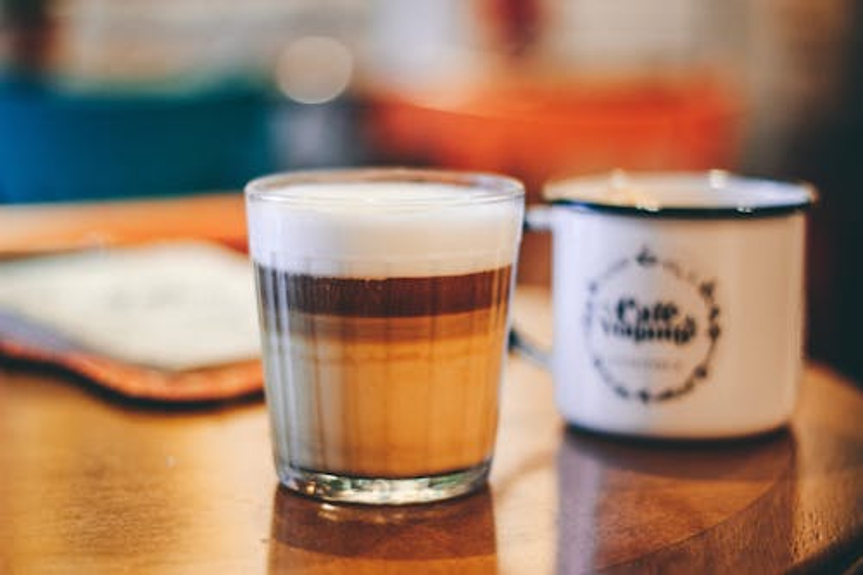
### What's the biggest dimension of the milk foam? Answer in inches.
about 2.9 in

### Width of the enamel mug please. Answer in inches.
about 3.2 in

### Test: the glass cup at (384, 325) width greater than 5 in?
no

### In the real world, how long is the glass rim at (396, 173)? Answer in inches.
about 3.2 in

### Could you tell me how long the mug rim at (684, 211) is in the real world? Answer in inches.
about 3.3 in

